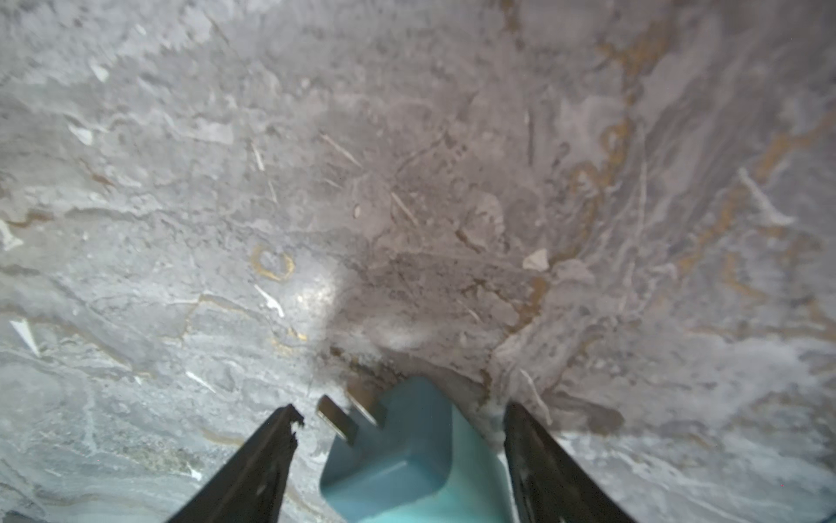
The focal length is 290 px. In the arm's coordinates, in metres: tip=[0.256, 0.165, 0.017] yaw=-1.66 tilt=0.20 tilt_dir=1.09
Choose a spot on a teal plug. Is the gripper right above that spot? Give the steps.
Teal plug: at (413, 465)
Going straight down, the gripper lands at: (406, 425)
Offset right in the picture ≈ 0.004 m
Offset up in the picture ≈ 0.008 m (measured parallel to the ground, though from here the point appears below the landing spot)
Picture right, in the arm's axes = (cos(yaw), sin(yaw)) = (cos(-1.66), sin(-1.66)) = (-0.089, -0.996)
Picture up, in the arm's axes = (-sin(yaw), cos(yaw)) = (0.996, -0.089)
Move = offset right * picture right + offset up * picture up = 0.004 * (-0.089, -0.996) + 0.008 * (0.996, -0.089) = (0.008, -0.005) m
New position = tip + move = (0.256, 0.165) + (0.008, -0.005) = (0.264, 0.160) m
Distance to move = sqrt(0.008^2 + (-0.005)^2) = 0.009 m
Lined up (within 0.02 m)? 0.009 < 0.02, so yes
